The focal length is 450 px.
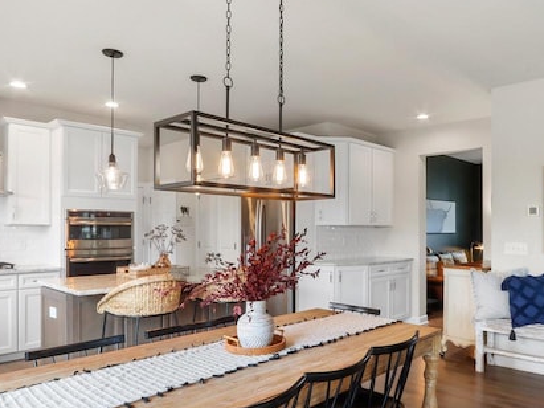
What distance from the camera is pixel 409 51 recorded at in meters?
3.46

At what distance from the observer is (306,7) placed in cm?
289

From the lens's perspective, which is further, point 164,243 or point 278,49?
point 164,243

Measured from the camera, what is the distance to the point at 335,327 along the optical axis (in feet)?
8.39

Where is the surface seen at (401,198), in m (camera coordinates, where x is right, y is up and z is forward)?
(1.82, 0.08, 6.16)

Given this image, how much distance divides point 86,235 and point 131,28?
8.35ft

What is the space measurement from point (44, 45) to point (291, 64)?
189cm

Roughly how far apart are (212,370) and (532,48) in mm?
3215

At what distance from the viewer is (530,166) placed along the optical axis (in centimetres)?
392

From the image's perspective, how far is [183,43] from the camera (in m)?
3.53

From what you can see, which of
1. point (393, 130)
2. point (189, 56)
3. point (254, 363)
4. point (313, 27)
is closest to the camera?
point (254, 363)

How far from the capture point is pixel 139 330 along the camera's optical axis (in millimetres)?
3506

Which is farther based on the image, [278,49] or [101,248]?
[101,248]

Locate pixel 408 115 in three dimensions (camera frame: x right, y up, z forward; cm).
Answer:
(166, 106, 537)

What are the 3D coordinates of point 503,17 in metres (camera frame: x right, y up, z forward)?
(1.51, 1.21, 2.85)

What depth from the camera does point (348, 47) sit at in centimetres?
346

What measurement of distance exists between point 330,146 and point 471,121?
11.7 ft

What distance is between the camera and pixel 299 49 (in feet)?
11.7

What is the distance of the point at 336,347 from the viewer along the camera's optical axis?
85.2 inches

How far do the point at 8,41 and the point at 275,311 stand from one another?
378 centimetres

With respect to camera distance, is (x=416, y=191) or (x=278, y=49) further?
(x=416, y=191)

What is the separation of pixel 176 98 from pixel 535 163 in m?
3.64

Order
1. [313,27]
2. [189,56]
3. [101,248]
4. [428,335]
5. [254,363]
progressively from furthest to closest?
1. [101,248]
2. [189,56]
3. [313,27]
4. [428,335]
5. [254,363]
